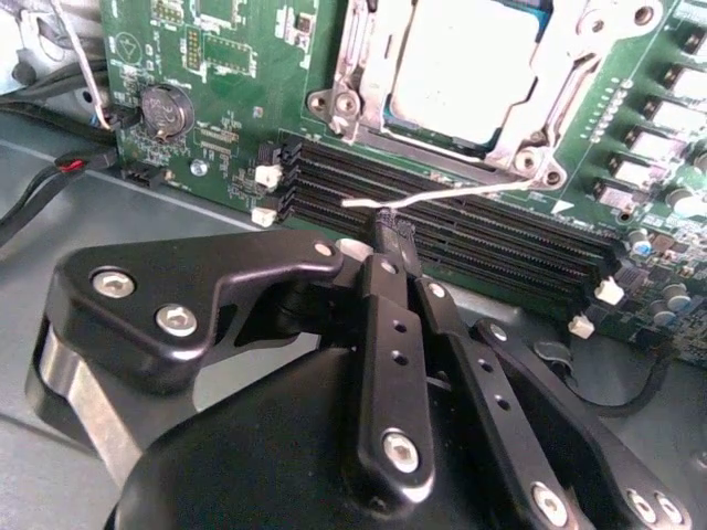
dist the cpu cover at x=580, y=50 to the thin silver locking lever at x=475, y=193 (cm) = 6.0
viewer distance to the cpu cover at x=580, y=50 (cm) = 13.7
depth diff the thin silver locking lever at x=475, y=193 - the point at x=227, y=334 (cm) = 8.1
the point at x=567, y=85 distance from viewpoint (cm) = 14.1
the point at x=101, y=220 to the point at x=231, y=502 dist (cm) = 17.5
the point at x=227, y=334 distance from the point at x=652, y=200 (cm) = 15.8
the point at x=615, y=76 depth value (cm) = 14.1
